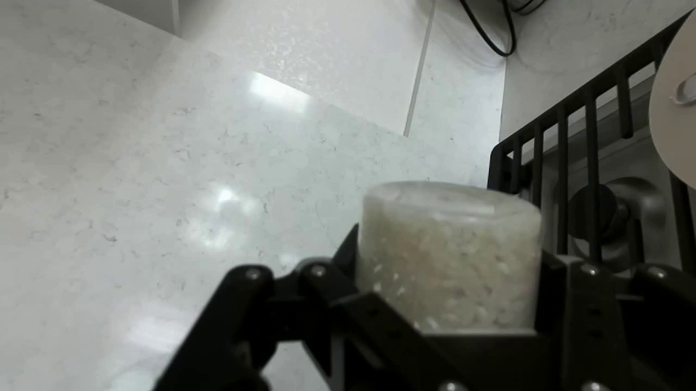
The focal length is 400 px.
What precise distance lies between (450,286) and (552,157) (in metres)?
0.379

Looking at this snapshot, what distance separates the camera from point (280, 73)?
0.560 meters

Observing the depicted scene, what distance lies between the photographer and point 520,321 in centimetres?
12.4

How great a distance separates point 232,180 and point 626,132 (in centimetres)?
39.5

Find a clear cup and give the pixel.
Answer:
(448,260)

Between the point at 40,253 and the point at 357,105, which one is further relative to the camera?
the point at 357,105

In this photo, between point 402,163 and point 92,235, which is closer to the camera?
point 92,235

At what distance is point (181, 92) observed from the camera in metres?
0.480

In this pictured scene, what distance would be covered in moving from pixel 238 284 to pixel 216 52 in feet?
1.640

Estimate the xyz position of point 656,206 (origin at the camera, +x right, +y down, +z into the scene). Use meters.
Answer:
(0.273, 0.009, 0.357)

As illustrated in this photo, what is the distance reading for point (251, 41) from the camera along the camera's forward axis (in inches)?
22.18

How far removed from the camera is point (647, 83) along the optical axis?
0.355 m

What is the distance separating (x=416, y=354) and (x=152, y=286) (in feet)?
1.272

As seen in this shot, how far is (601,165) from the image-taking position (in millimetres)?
432

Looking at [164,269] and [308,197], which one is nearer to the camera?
[164,269]

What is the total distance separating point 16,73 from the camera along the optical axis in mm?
423

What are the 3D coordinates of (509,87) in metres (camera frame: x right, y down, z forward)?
(0.266, -0.184, 0.672)

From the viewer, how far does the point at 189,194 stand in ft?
1.449
